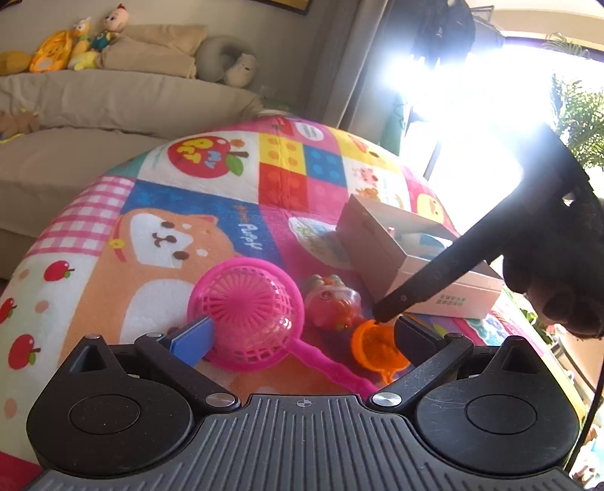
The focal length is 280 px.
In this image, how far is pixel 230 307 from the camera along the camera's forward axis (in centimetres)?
16.5

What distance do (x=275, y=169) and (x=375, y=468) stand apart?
503mm

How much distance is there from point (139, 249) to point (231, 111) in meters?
1.02

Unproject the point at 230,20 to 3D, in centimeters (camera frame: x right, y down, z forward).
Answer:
(-35.7, -112.1, 101.3)

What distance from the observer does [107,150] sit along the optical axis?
701 millimetres

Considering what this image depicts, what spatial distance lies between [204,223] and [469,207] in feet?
8.38

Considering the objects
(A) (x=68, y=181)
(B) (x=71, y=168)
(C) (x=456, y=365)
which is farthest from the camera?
(B) (x=71, y=168)

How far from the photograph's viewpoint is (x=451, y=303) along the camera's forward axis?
314mm

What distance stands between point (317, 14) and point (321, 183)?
48.41 inches

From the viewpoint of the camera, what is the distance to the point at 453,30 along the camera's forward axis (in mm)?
1309

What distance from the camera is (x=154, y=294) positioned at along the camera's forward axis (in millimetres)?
205

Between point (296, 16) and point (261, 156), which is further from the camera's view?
point (296, 16)

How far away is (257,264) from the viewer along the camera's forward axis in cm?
19.3

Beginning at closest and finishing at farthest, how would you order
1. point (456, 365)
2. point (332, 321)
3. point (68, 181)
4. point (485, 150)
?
point (456, 365), point (332, 321), point (68, 181), point (485, 150)

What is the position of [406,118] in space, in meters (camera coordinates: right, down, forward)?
(0.643, -0.820, 1.547)

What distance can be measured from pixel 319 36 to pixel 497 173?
183.5 cm

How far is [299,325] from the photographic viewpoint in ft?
0.61

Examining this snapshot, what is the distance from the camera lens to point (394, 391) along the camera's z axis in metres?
0.07

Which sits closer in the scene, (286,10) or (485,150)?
(286,10)

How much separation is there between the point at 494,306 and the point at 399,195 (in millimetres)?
360

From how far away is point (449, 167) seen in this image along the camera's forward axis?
253.7 centimetres

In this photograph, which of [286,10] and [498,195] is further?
[498,195]

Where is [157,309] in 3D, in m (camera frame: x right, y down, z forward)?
(-0.111, 0.046, 0.192)
